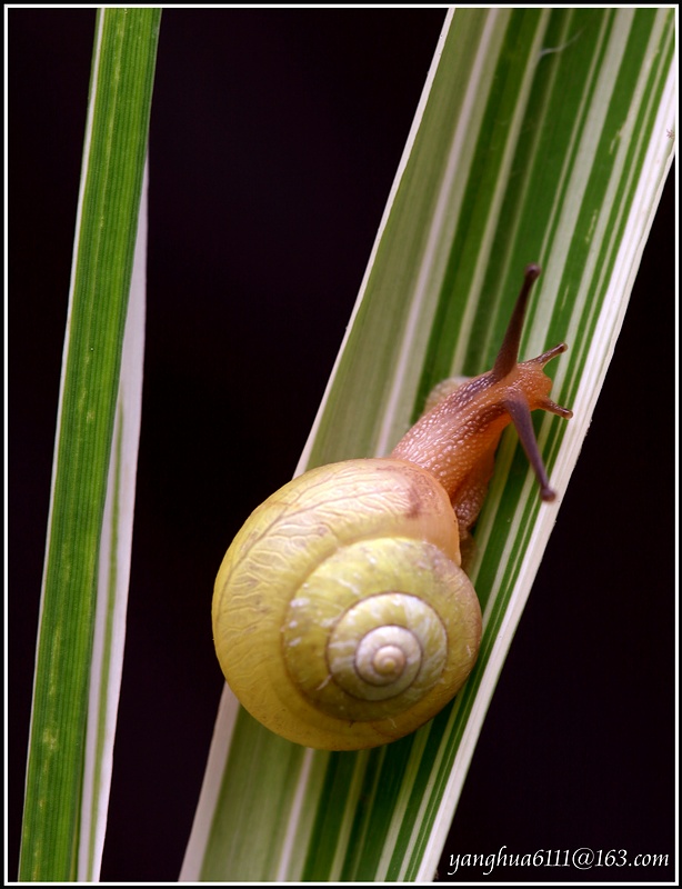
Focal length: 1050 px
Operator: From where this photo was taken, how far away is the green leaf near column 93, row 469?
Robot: around 7.3 cm
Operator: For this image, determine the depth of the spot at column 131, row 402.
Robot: around 7.8 cm
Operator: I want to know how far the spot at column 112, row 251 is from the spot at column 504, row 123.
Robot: around 3.2 cm
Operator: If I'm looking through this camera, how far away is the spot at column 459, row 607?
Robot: around 7.4 cm
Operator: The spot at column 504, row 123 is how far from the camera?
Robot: around 8.1 cm
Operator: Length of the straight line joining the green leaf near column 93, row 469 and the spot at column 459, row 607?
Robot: around 2.7 cm
